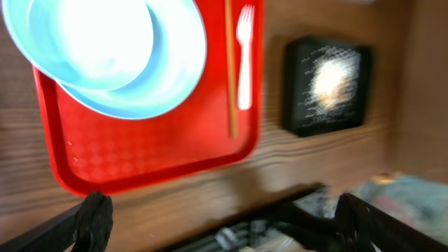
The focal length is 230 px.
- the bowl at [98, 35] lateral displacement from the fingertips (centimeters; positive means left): 14.3
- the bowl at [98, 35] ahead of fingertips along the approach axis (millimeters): 205
